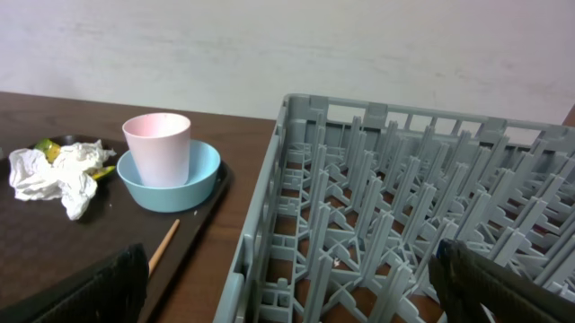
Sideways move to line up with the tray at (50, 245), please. 9.1 inches left
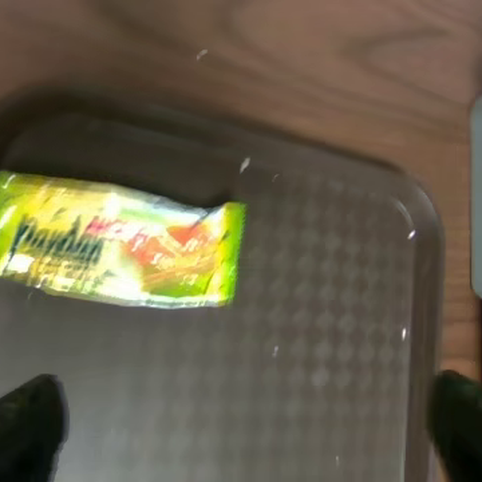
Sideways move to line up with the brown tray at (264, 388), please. 0.5 inches right
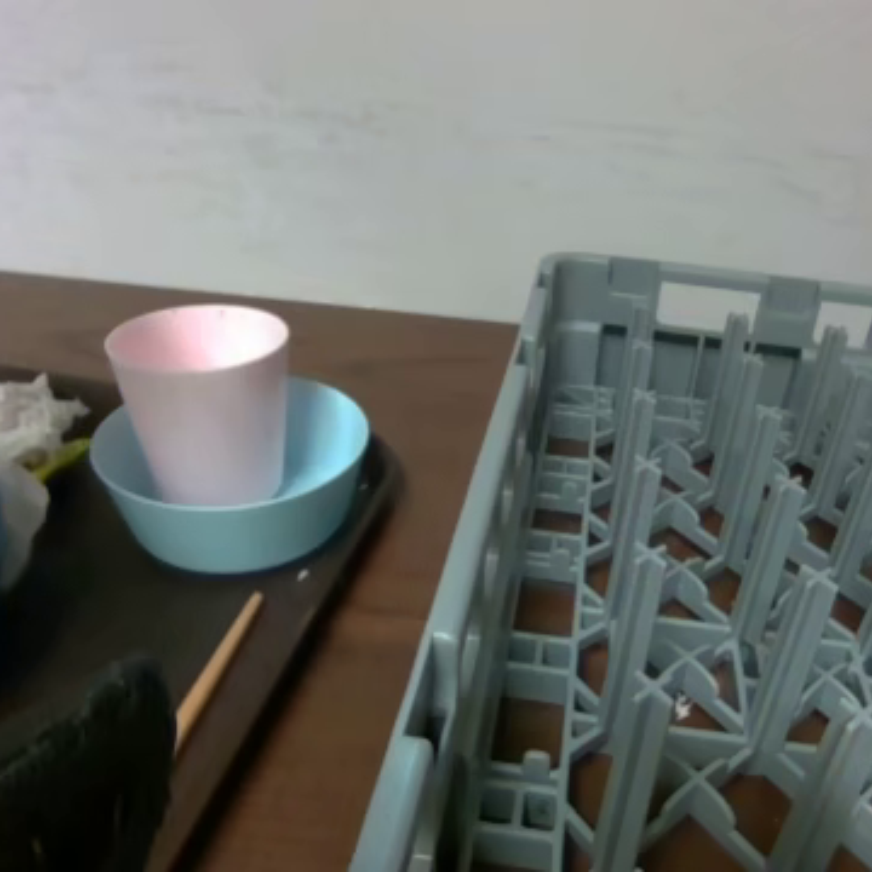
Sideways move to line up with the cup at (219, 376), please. 5.2 inches left
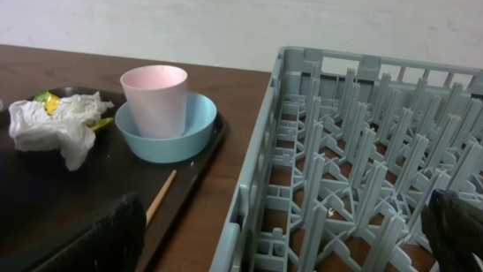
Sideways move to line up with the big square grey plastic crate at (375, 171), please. 3.1 inches right
